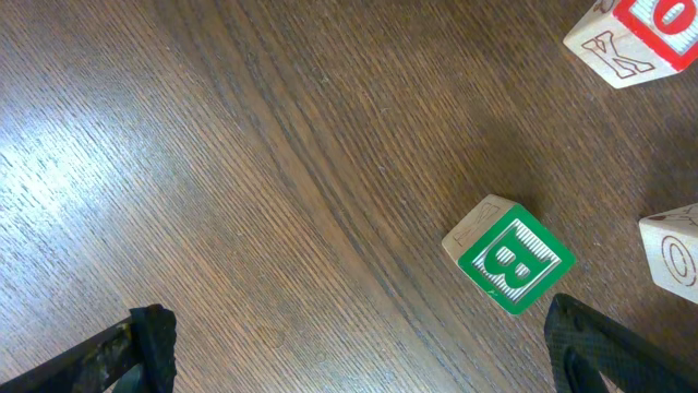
Query: If I flick the block seen at (503, 247) sideways toward whichever left-or-right border of the image is closest, does it go right or left?
Result: right
Query: After a pan to centre the block seen at (503, 247) that goes twice as far as needed, on which side of centre does the block seen at (503, 247) end up, left or right?
Result: left
